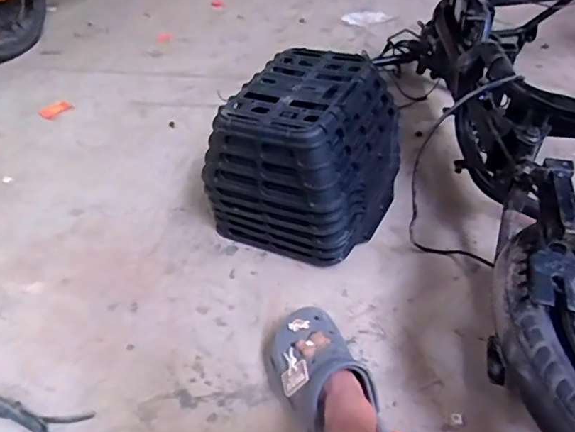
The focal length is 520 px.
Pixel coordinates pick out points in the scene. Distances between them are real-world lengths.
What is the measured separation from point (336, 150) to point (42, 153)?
2.450 feet

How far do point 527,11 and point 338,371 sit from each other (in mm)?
1144

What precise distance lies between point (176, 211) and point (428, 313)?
1.675ft

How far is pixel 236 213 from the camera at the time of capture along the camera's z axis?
2.915ft

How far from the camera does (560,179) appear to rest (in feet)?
2.053

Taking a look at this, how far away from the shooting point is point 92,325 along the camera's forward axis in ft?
2.754

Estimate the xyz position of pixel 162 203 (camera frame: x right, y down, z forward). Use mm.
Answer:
(-248, -24, 1037)

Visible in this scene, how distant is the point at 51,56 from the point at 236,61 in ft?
1.869

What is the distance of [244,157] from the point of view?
2.653 ft

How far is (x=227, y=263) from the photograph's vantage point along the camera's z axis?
3.013 ft

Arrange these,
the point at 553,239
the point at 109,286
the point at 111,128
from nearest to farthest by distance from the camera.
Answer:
the point at 553,239
the point at 109,286
the point at 111,128

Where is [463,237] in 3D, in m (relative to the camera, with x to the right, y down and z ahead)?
(0.311, 0.039, 0.929)

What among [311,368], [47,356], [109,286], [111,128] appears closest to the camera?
[311,368]

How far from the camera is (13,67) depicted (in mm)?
1532

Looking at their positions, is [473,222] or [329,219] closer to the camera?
[329,219]

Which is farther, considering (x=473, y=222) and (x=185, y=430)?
(x=473, y=222)

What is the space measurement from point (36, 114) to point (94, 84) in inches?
6.86

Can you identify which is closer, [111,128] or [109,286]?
[109,286]

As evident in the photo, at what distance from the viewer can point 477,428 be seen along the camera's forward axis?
0.677m

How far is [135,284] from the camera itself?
2.907 feet

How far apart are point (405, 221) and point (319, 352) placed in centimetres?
34.8

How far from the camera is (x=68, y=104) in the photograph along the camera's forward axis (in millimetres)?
1355

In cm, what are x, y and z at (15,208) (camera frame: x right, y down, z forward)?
(-55.3, -1.6, 106.5)
